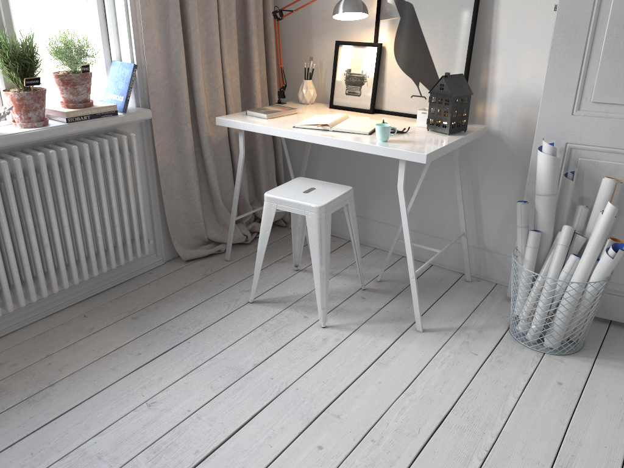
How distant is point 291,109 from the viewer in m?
2.65

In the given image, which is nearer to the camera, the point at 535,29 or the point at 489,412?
the point at 489,412

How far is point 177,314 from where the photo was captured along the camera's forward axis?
241cm

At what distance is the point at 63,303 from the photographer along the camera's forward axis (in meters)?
2.45

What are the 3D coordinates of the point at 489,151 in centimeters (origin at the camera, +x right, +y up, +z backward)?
(83, 38, -254)

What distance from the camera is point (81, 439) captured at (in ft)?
5.63

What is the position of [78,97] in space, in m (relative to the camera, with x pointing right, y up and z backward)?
(-0.97, 0.56, -2.24)

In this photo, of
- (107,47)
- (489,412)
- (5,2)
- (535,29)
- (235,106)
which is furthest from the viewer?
(235,106)

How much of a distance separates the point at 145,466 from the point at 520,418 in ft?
4.01

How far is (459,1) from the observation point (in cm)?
235

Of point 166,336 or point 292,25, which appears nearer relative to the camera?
point 166,336

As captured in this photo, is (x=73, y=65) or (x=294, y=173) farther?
(x=294, y=173)

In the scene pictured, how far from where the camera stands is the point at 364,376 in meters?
2.02

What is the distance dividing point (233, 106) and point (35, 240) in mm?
1191

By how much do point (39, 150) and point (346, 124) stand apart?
1267 mm

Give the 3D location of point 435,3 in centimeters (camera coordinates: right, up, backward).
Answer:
(55, 102, -242)

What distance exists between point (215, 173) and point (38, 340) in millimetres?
1122

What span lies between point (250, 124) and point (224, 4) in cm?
70

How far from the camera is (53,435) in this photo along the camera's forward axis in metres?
1.73

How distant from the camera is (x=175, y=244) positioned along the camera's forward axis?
2.83m

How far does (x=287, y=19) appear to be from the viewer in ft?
9.73

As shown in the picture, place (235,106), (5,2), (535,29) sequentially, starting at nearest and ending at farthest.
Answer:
(5,2) → (535,29) → (235,106)

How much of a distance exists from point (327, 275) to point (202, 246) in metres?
0.93
